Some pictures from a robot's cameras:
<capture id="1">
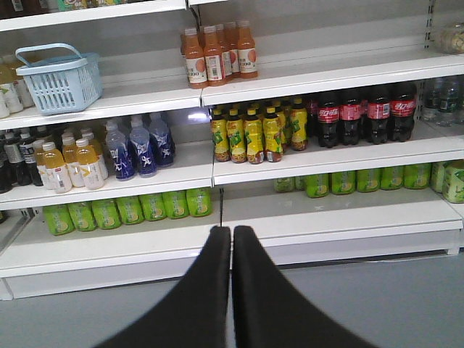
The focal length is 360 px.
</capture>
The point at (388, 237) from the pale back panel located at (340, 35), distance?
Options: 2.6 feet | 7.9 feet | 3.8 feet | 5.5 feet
2.6 feet
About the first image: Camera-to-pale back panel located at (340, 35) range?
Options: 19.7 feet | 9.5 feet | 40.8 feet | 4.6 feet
4.6 feet
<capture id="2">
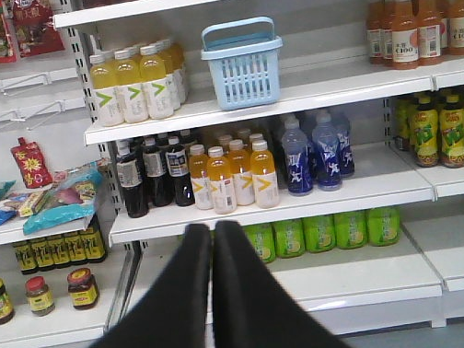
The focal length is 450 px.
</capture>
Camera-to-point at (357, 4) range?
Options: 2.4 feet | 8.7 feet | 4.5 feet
4.5 feet
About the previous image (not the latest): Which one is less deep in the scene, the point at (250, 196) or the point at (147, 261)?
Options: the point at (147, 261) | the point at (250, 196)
the point at (147, 261)
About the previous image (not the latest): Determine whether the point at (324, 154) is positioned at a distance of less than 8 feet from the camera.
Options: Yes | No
Yes
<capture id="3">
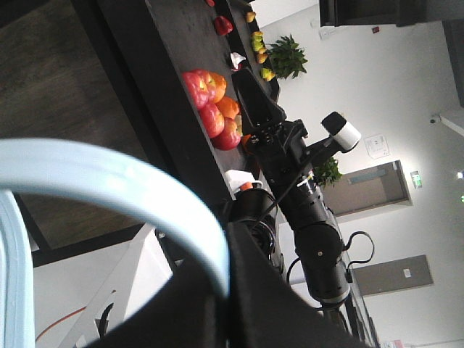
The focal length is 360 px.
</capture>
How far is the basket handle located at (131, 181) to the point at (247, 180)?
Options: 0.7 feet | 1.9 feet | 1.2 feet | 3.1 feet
3.1 feet
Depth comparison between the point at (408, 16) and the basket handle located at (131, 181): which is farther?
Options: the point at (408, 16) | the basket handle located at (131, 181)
the point at (408, 16)
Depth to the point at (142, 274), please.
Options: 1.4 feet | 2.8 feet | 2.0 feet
2.0 feet
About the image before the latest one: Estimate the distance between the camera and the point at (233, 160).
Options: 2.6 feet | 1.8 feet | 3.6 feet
3.6 feet
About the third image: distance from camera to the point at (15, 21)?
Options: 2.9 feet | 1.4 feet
2.9 feet
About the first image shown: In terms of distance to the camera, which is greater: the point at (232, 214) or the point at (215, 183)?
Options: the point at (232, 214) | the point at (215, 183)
the point at (232, 214)
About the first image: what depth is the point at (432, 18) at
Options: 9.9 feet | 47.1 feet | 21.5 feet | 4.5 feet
4.5 feet
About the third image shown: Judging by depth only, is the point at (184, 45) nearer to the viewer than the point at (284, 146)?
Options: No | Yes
No
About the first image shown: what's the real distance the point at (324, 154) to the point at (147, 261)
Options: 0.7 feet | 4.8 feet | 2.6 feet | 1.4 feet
2.6 feet
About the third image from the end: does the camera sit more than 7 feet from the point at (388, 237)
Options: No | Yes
No
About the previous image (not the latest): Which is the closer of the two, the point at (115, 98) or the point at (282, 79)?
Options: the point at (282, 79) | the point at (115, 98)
the point at (115, 98)
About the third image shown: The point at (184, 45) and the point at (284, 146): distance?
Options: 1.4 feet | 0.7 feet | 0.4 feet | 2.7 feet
2.7 feet
